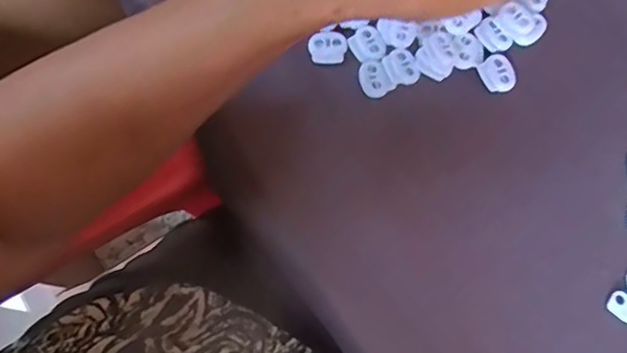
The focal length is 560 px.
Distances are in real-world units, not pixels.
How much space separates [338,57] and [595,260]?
0.581ft

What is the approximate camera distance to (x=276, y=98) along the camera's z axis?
31.9cm

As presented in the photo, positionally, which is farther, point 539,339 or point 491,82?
point 491,82

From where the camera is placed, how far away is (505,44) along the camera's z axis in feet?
1.062

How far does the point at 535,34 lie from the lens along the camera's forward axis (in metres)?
0.324

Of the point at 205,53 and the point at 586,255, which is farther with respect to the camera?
the point at 586,255

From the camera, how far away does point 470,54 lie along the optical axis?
32.1 centimetres

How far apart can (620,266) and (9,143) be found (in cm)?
30.4

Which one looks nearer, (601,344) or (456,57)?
(601,344)

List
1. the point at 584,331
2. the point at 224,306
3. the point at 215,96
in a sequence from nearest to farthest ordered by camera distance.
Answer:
the point at 215,96
the point at 584,331
the point at 224,306

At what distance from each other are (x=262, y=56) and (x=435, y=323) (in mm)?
168

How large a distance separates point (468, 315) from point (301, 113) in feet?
0.474

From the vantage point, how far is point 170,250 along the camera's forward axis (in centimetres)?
39.9

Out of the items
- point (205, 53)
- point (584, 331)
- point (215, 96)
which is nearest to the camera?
point (205, 53)

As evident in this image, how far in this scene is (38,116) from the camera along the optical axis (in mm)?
247

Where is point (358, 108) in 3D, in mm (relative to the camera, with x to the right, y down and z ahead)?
(26, -39, 319)

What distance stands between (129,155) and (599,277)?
0.804ft

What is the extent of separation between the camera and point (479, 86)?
0.318m

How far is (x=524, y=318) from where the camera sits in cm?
29.2

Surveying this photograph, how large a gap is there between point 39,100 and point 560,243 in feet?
0.880

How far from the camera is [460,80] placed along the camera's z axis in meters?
0.318

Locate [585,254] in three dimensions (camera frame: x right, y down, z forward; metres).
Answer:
(0.143, 0.041, 0.294)

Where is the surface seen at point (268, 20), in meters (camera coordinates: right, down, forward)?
(-0.018, -0.062, 0.221)
